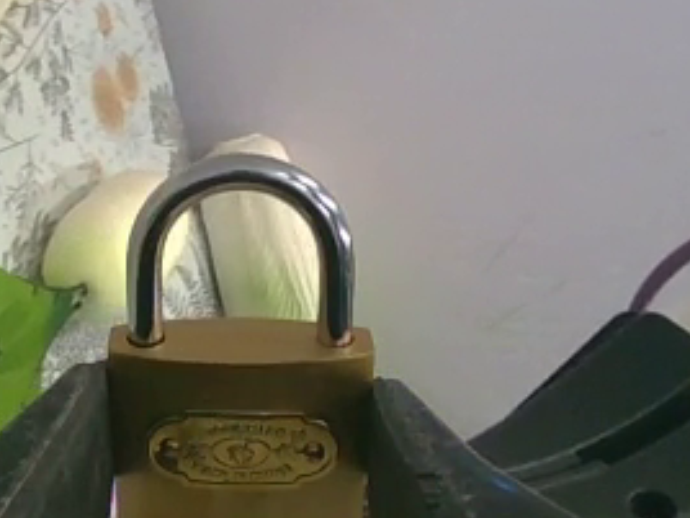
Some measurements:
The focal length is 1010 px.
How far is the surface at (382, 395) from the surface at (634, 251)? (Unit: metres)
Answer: About 0.605 metres.
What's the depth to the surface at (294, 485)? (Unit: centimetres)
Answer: About 14.2 centimetres.
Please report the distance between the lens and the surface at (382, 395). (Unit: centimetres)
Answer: About 13.3 centimetres.
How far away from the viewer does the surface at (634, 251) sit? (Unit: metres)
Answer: About 0.707 metres.
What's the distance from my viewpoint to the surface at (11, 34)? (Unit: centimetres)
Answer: About 49.6 centimetres.
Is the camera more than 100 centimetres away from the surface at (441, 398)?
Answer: No.
